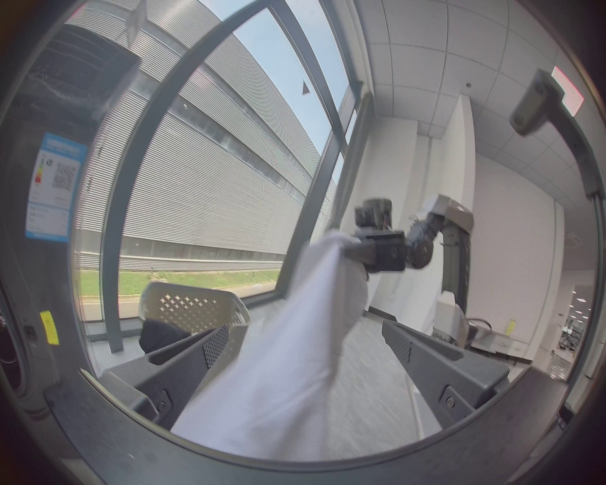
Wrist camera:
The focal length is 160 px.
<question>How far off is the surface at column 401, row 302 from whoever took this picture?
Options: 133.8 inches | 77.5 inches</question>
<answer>77.5 inches</answer>
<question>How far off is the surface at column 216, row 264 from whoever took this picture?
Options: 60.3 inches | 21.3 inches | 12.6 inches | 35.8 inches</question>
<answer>35.8 inches</answer>
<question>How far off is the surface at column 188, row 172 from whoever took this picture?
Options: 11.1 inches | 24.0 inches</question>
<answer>24.0 inches</answer>
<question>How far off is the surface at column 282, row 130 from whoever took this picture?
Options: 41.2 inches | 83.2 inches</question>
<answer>41.2 inches</answer>
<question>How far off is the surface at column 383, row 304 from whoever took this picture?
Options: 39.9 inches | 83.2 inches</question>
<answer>83.2 inches</answer>
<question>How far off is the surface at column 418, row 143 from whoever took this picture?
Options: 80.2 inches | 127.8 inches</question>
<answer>80.2 inches</answer>
